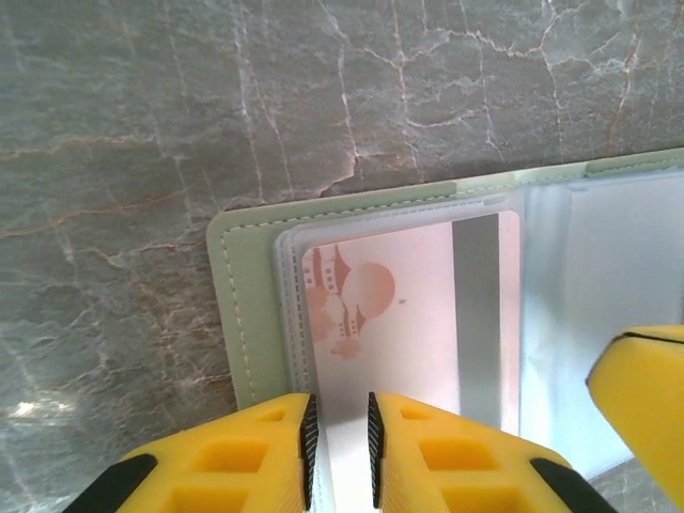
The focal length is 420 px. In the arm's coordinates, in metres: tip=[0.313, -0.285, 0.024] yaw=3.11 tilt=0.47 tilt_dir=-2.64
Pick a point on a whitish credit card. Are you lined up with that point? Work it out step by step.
Whitish credit card: at (406, 321)
Going straight down, the gripper lands at: (329, 395)
Gap right in the picture ~ 0.020 m
Gap up in the picture ~ 0.017 m
Picture right, in the arm's axes = (cos(yaw), sin(yaw)) = (cos(3.11), sin(3.11)) = (-1.000, 0.032)
Picture up, in the arm's axes = (-sin(yaw), cos(yaw)) = (-0.032, -1.000)
Move = gap right * picture right + gap up * picture up = 0.020 * (-1.000, 0.032) + 0.017 * (-0.032, -1.000) = (-0.021, -0.016) m
Target = tip + move = (0.313, -0.285) + (-0.021, -0.016) = (0.292, -0.301) m
Length of the move = sqrt((-0.021)**2 + (-0.016)**2) = 0.026 m
Lined up (within 0.02 m)? 0.026 >= 0.02, so no
